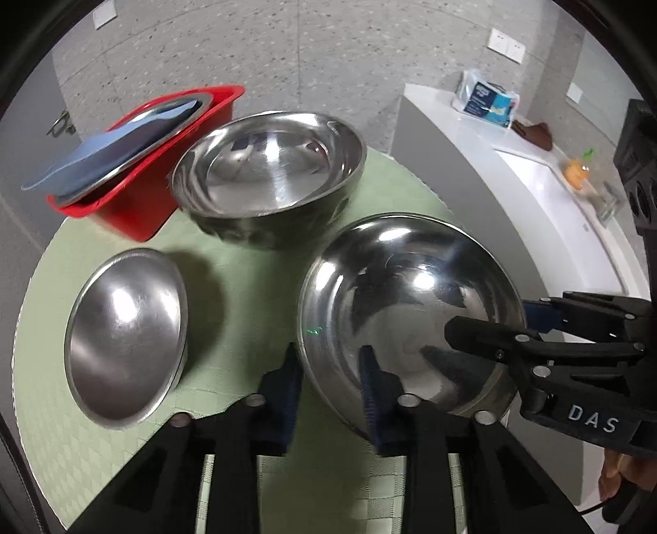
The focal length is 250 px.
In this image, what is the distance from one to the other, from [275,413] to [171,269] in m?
0.113

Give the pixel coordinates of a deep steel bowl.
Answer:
[267, 173]

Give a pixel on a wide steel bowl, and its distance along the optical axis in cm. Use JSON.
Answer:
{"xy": [411, 312], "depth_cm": 15.5}

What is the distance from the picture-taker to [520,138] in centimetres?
63.2

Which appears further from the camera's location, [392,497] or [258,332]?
[258,332]

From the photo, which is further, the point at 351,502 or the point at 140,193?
the point at 140,193

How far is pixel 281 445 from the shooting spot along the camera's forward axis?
0.208ft

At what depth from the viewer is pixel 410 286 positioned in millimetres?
159

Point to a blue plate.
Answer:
(111, 144)

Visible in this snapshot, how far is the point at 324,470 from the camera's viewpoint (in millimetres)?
121

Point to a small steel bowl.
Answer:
(123, 337)

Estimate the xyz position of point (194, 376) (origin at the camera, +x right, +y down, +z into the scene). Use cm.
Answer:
(-9.4, 6.5, 15.7)

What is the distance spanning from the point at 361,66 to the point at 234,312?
0.842 m

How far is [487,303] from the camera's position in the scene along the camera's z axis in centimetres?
14.2

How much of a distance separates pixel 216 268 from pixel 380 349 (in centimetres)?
14.4

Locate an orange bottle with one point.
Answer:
(575, 173)

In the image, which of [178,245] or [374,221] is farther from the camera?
[178,245]

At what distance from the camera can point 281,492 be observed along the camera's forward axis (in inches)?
4.42

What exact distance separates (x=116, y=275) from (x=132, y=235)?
62 mm

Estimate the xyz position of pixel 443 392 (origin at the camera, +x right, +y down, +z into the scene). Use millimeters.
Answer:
(67, 63, 128)

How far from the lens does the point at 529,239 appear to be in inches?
13.87

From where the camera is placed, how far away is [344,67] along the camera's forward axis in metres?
0.597

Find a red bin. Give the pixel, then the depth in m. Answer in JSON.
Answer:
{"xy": [136, 181], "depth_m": 0.148}
